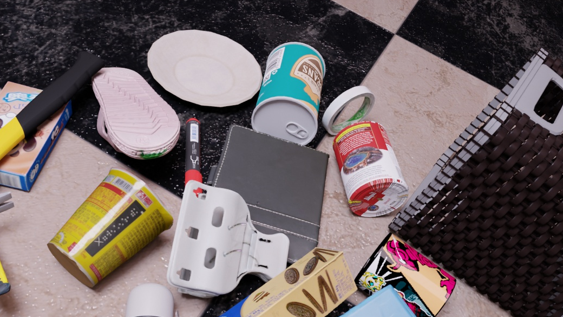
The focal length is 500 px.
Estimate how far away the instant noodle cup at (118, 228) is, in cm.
56.8
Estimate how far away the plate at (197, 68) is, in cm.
82.4
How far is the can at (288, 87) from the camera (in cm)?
78.7
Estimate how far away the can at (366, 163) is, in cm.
73.9
